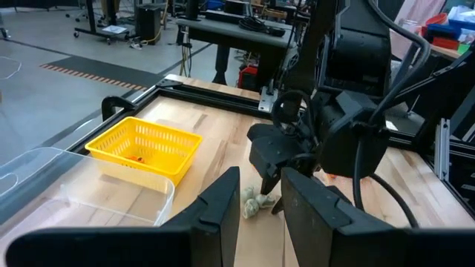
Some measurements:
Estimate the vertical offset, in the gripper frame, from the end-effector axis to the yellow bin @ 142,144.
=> down: 11.8 cm
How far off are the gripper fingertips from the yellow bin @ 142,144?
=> 40.2 cm
